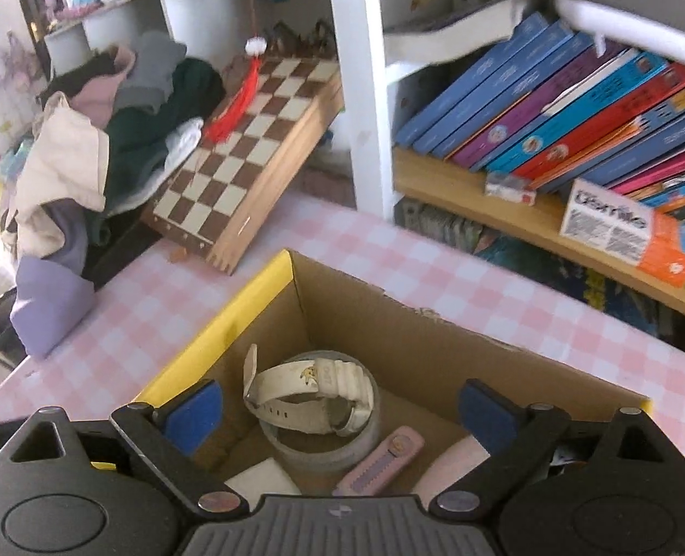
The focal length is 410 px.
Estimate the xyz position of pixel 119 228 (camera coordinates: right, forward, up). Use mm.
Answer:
(-275, 448, 62)

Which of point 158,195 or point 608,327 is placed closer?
point 608,327

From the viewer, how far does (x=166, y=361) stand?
1.149 feet

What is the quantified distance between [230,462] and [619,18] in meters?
0.402

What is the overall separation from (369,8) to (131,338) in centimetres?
38.6

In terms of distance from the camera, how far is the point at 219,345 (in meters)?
0.230

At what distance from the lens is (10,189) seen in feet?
2.142

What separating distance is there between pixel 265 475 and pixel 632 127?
411 mm

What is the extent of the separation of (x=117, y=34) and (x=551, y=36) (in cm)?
95.3

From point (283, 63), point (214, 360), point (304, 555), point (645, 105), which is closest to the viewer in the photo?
point (304, 555)

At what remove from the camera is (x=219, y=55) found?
0.643m

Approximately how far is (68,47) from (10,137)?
4.237ft

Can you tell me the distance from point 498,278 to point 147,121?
466 mm

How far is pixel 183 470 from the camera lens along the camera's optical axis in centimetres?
6.3

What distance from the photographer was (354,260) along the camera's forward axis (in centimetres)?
41.6

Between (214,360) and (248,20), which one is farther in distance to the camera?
(248,20)

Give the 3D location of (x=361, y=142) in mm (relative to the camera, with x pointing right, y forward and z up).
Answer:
(19, 404, 140)

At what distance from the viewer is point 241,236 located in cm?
40.9

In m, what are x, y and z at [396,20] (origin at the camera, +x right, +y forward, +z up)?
(0.059, 0.378, 0.282)

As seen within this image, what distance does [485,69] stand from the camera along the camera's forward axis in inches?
13.98

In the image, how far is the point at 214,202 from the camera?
15.92 inches

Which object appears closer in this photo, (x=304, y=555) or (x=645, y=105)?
(x=304, y=555)

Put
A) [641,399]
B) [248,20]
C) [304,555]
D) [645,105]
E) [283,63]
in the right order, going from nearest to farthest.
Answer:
1. [304,555]
2. [641,399]
3. [645,105]
4. [283,63]
5. [248,20]
